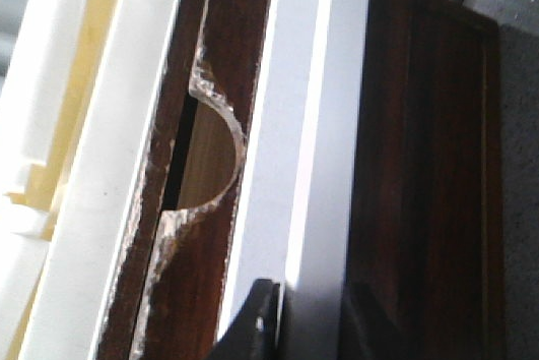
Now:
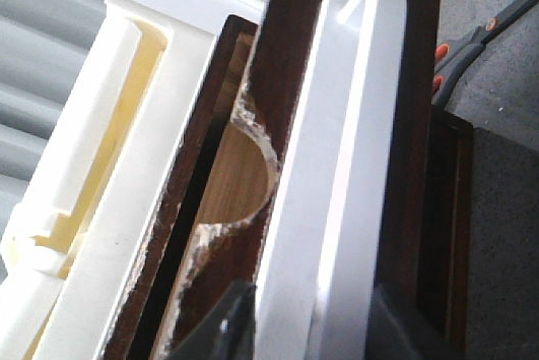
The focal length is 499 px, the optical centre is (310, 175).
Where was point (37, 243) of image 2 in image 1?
[12, 201]
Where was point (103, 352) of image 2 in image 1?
[106, 319]
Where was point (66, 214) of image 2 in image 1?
[40, 164]
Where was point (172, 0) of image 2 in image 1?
out of view
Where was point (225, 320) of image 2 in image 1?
on the gripper
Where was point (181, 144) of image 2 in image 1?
[165, 71]
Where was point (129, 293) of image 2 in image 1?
[127, 249]
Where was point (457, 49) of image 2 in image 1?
out of view
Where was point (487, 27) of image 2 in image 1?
out of view
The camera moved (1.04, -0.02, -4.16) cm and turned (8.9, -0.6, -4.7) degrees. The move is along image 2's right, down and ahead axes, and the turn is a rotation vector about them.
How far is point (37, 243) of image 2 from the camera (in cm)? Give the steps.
In image 1: (12, 201)
Lens distortion: small
With the camera's turn undone = (12, 201) rotated by (-8.9, 0.6, 4.7) degrees = (10, 255)
Parallax in x = 10 - 37 = -27 px
Pixels from centre = 10 - 310 = -300 px
Depth = (focal length * move right - pixels from centre * move ahead) / parallax = (499 * 1.04 - (-300) * (-4.16)) / (-27) = (518.96 - 1248) / (-27) = -729.04 / (-27) = 27.0 cm
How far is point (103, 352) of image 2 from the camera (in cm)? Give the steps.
In image 1: (106, 319)
Lens distortion: small
With the camera's turn undone = (106, 319) rotated by (-8.9, 0.6, 4.7) degrees = (86, 388)
Parallax in y = 388 - 352 = 36 px
Pixels from centre = 388 - 175 = 213 px
Depth = (focal length * move down - pixels from centre * move ahead) / parallax = (499 * (-0.02) - 213 * (-4.16)) / 36 = (-9.98 - (-886.08)) / 36 = 876.1 / 36 = 24.3 cm
